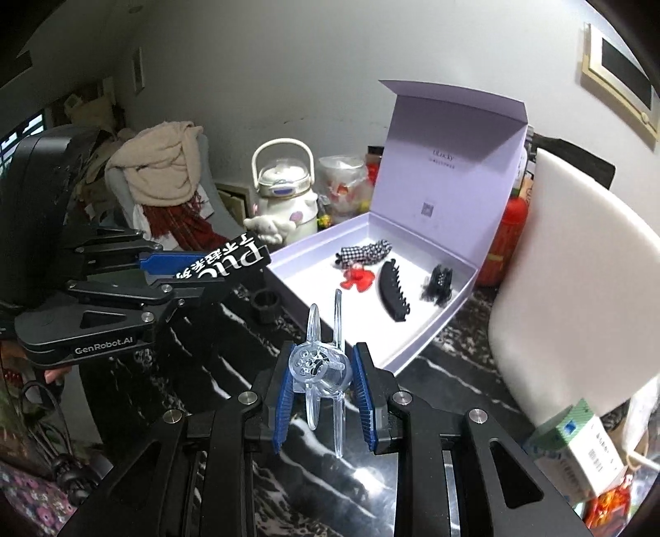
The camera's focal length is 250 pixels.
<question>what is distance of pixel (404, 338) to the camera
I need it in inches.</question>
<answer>12.0 inches</answer>
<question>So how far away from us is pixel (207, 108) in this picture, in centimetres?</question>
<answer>86.8 centimetres</answer>
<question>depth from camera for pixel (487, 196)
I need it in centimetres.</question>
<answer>28.0 centimetres</answer>
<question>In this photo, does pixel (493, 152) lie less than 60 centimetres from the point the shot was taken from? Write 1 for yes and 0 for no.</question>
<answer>1</answer>
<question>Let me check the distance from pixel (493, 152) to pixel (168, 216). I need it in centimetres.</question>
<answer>98.3 centimetres</answer>
